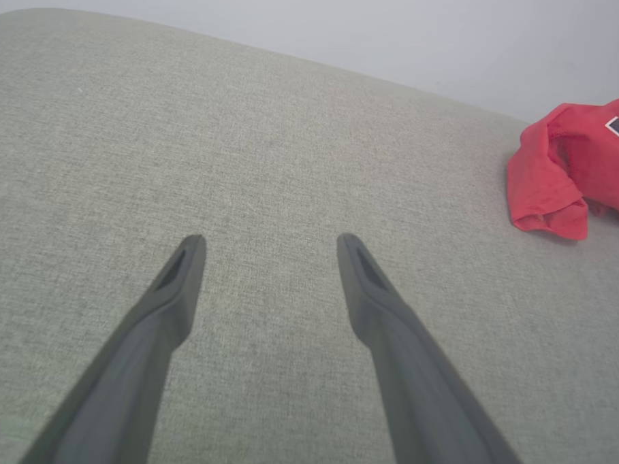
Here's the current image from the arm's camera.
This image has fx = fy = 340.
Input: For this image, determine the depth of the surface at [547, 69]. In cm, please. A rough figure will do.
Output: 65 cm
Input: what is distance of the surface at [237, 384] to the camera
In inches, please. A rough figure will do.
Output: 6 in
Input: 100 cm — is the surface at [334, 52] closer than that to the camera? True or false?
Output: True
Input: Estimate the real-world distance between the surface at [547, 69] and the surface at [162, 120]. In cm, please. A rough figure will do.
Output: 73 cm
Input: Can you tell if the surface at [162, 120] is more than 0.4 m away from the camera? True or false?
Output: False
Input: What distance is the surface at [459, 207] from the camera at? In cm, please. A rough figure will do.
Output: 26 cm
